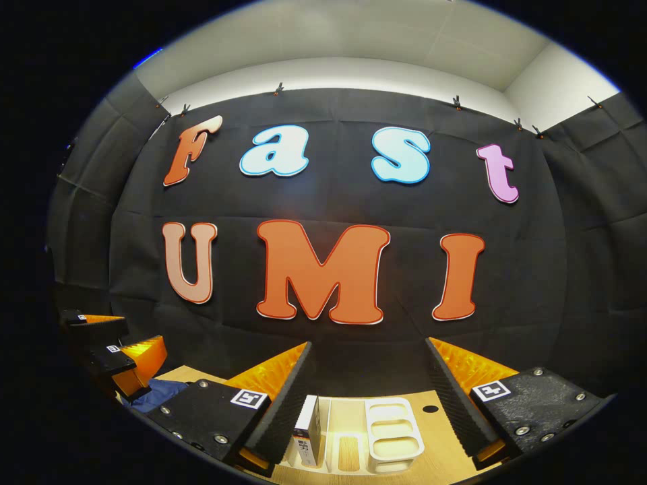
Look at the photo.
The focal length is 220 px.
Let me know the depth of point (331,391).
53.7 centimeters
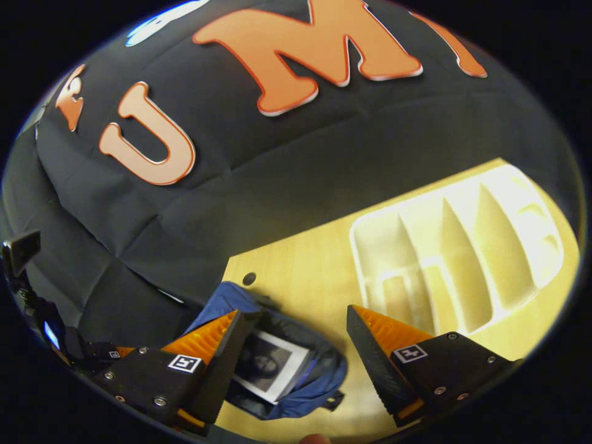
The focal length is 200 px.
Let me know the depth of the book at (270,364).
26.6 centimeters
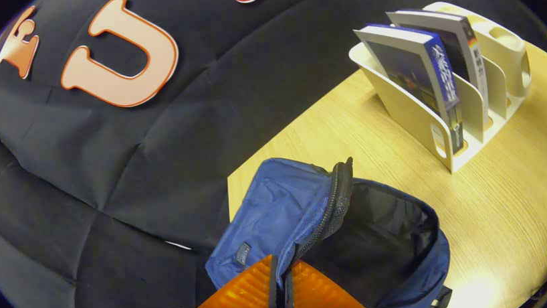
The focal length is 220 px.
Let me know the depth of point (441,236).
20.0 centimeters
